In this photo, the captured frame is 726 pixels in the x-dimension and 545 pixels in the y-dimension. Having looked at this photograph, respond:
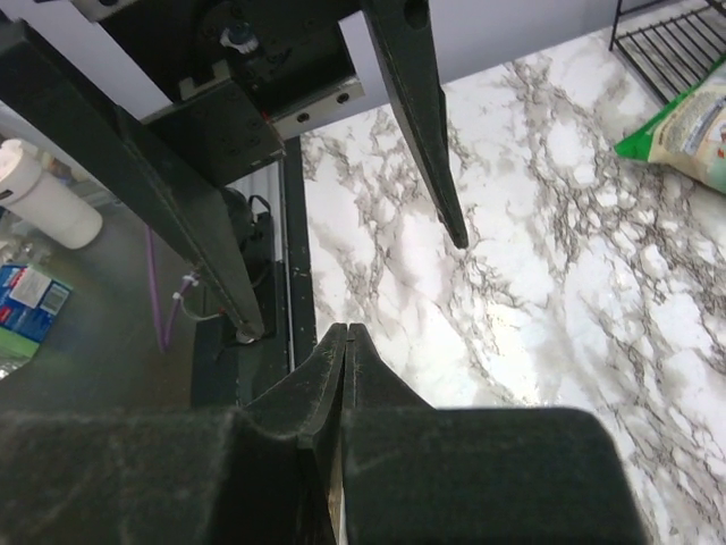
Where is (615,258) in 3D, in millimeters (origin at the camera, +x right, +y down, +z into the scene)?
(260, -17, 462)

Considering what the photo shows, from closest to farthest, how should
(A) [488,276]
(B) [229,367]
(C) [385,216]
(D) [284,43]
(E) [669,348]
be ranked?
(D) [284,43] → (E) [669,348] → (A) [488,276] → (B) [229,367] → (C) [385,216]

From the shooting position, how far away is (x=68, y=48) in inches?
23.47

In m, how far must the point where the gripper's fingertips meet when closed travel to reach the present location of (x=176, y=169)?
0.092

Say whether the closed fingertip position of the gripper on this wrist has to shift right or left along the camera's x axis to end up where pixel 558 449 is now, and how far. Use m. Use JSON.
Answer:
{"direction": "right", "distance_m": 0.020}

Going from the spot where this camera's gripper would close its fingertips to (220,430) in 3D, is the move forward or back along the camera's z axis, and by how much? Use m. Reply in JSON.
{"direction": "back", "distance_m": 0.115}

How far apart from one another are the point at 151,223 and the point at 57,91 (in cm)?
4.8

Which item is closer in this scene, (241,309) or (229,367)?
(241,309)

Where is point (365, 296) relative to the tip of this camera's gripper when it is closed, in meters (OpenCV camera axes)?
(0.006, 0.006, 0.380)

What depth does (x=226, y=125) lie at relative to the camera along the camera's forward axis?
180 millimetres

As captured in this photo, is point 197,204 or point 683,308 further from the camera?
point 683,308

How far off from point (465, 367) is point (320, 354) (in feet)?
1.194

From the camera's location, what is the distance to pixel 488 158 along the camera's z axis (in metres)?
0.582

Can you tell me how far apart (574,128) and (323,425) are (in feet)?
1.976

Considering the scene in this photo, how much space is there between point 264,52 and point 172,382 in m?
0.473

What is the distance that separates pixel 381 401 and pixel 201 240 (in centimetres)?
10.9

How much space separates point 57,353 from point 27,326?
0.058 metres

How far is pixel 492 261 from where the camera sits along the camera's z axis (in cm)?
50.2

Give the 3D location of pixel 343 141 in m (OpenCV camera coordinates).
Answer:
(-0.035, -0.205, 0.684)

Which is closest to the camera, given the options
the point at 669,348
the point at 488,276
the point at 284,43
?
the point at 284,43

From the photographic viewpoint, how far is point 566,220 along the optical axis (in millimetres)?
502

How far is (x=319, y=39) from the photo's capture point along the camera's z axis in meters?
0.179

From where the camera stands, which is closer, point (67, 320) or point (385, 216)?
point (385, 216)

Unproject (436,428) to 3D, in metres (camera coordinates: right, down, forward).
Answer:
(0.005, 0.011, 0.033)

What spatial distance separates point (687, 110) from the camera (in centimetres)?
43.6

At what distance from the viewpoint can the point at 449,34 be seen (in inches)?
25.69

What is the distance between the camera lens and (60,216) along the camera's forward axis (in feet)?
2.238
